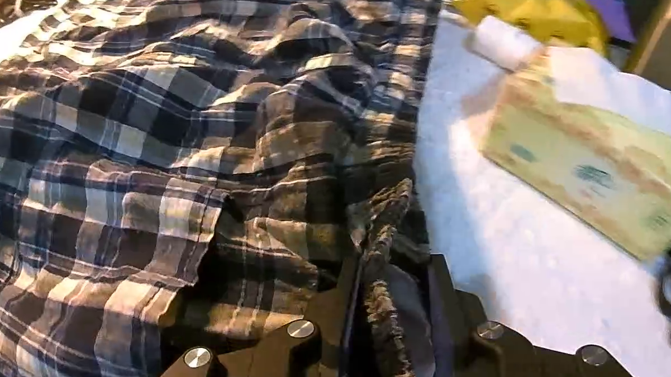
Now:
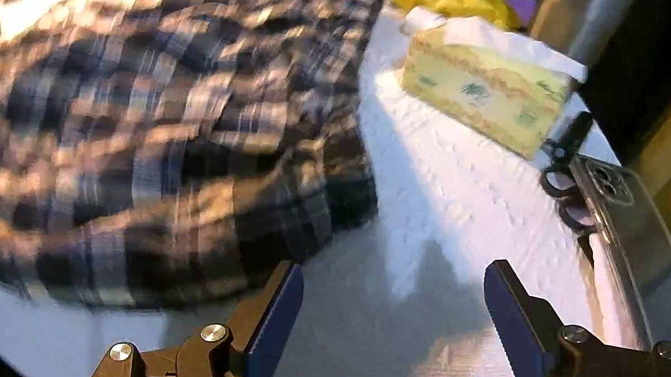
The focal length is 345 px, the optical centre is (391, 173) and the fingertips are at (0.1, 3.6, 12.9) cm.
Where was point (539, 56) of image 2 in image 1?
out of view
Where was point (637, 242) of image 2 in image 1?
out of view
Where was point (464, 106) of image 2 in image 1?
[572, 193]
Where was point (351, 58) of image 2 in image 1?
[406, 97]
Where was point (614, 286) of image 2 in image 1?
out of view
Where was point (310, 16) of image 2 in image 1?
[343, 31]
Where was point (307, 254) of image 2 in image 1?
out of view
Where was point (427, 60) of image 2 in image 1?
[526, 123]
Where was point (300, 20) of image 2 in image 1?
[327, 41]
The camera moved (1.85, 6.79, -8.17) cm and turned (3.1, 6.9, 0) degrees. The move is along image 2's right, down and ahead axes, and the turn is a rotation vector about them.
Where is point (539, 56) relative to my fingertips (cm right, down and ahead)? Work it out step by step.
Same point in image 1: out of view, so can't triangulate
Estimated depth ≈ 23.8 cm
Right of the camera ≈ 11.4 cm
Down from the camera ≈ -9.1 cm
From the fingertips = (right, down, depth) - fingertips = (11.4, -9.1, 23.8) - (0.1, 3.6, 12.9) = (11.3, -12.7, 10.9) cm
Between the fingers? no
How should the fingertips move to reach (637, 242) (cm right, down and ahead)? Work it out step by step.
Same point in image 1: out of view, so can't triangulate
Estimated depth ≈ 17.9 cm
Right of the camera ≈ 15.9 cm
Down from the camera ≈ 4.4 cm
From the fingertips = (right, down, depth) - fingertips = (15.9, 4.4, 17.9) - (0.1, 3.6, 12.9) = (15.8, 0.8, 5.0) cm
Between the fingers? no
